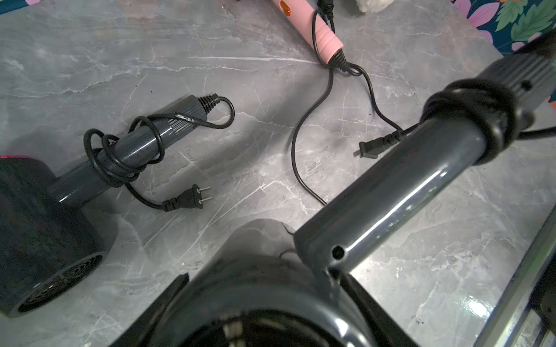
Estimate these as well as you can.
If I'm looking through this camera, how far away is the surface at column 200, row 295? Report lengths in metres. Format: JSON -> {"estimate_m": 0.066}
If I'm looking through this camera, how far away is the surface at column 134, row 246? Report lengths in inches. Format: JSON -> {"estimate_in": 8.5}
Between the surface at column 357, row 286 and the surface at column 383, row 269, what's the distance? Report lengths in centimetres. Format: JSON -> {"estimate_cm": 22.3}
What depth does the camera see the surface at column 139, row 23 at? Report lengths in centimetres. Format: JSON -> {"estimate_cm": 29.1}
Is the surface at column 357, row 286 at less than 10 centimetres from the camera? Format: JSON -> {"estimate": true}
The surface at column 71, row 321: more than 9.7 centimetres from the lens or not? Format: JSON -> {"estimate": true}
